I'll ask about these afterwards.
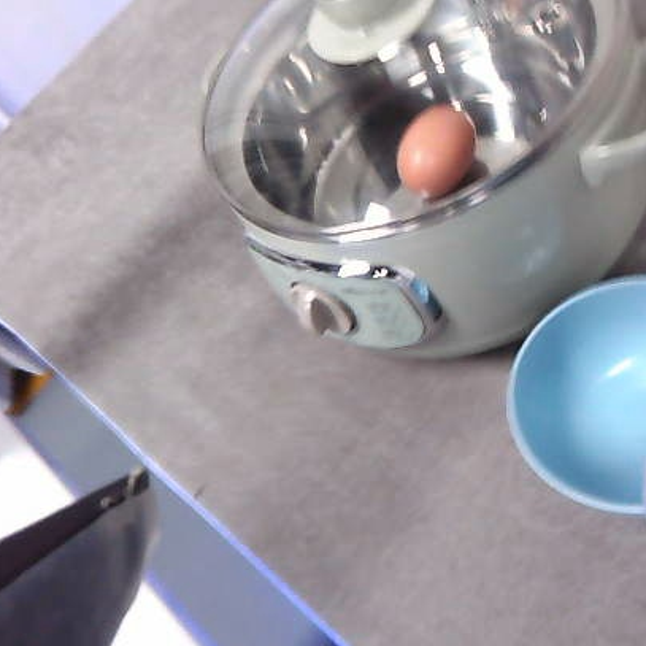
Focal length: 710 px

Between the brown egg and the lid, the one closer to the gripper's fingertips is the brown egg.
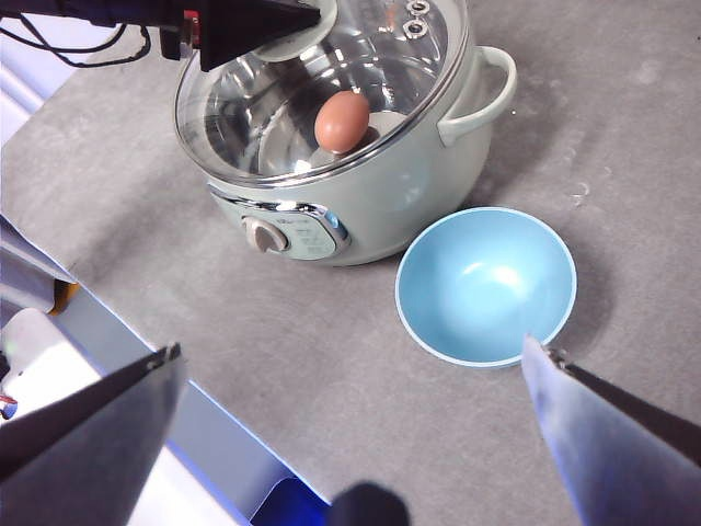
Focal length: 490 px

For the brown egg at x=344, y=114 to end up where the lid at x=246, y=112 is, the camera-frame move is 0.09 metres to the left, 0.01 metres up and 0.04 metres forward.
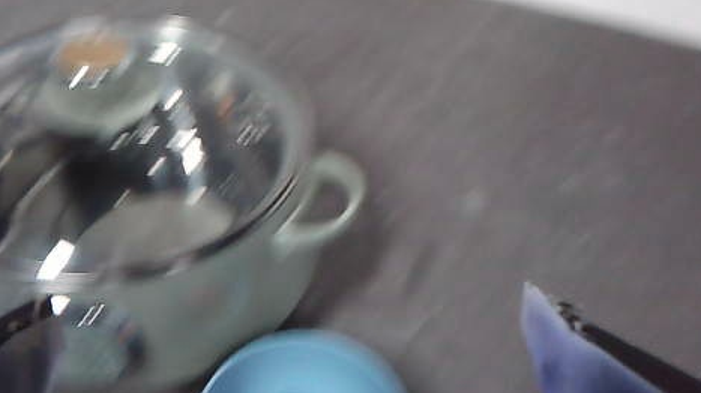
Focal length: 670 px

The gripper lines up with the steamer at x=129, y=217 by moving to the left.
